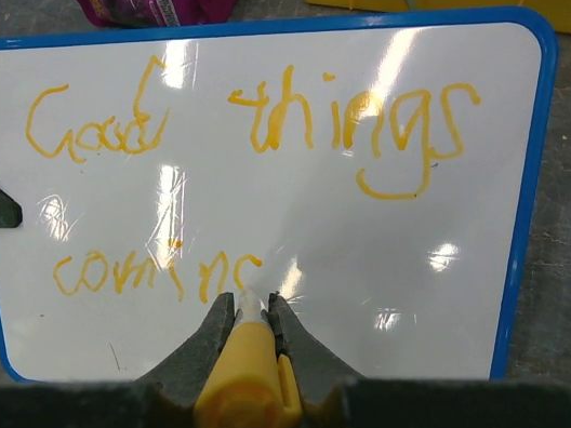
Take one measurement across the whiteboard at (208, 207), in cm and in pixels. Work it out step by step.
Actual size ≈ 26.4 cm
Edge pixels: (24, 217), (534, 191)
Apparent size = √((534 − 24)² + (217 − 191)²) = 511 px
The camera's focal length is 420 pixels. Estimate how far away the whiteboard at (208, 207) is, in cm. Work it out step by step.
Depth = focal length × actual size / apparent size = 420 × 26.4 / 511 = 21.7 cm
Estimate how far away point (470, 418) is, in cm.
3.3
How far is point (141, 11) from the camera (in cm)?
37.3
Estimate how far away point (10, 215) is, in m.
0.24
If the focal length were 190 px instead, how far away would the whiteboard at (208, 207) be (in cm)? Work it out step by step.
Depth = focal length × actual size / apparent size = 190 × 26.4 / 511 = 9.8 cm
